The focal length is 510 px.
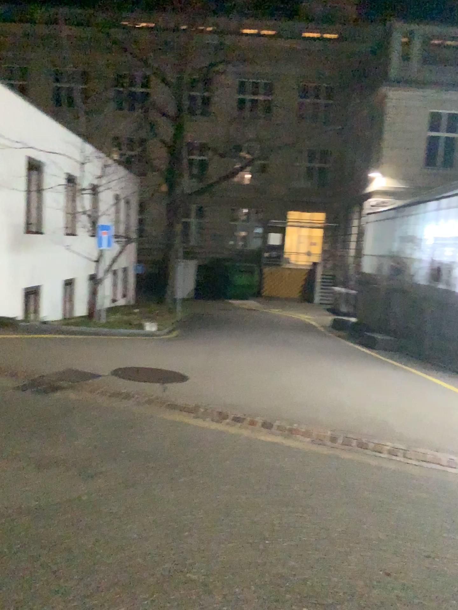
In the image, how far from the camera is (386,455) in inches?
176

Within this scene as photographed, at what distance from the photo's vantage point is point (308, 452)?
4.37m

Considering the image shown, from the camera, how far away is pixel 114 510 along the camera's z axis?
311 centimetres

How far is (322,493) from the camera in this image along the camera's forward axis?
363 centimetres

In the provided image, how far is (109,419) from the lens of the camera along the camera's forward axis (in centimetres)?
465

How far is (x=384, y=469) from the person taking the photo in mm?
4160

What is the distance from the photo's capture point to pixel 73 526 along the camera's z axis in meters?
2.88

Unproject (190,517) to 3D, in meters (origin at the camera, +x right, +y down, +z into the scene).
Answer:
(-0.23, 1.34, 3.12)

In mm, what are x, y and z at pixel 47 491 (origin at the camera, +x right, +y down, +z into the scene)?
(-1151, 1230, 3238)

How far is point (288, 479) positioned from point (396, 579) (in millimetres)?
1184

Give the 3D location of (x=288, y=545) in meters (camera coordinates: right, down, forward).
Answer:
(0.35, 1.43, 2.92)

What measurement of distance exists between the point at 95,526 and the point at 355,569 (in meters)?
1.47

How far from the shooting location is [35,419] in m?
4.42

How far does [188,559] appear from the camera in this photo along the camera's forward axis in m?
2.70
